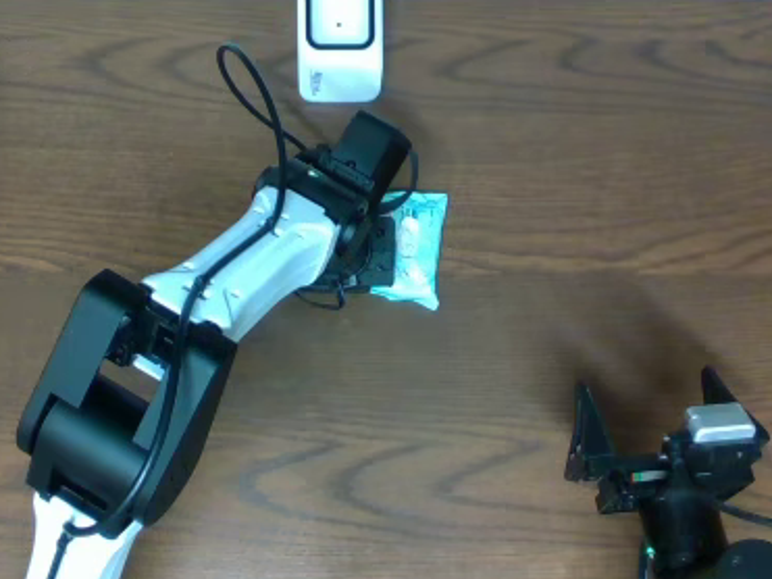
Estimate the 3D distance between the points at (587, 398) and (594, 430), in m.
0.03
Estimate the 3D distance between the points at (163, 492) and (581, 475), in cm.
33.9
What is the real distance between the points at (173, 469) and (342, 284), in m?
0.36
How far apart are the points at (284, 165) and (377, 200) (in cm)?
11.1
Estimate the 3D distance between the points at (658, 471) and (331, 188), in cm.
31.6
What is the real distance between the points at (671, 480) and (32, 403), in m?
0.45
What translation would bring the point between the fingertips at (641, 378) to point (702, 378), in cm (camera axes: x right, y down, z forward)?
4.8, 0.0, -0.1
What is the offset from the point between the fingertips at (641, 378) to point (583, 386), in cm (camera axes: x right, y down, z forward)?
-5.0, 0.6, -1.2
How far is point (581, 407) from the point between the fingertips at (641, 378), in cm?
5.5
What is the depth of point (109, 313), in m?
0.52
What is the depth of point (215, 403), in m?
0.55
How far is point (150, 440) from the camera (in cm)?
52.1
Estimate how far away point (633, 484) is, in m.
0.69
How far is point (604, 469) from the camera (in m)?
0.71
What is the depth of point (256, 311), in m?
0.61
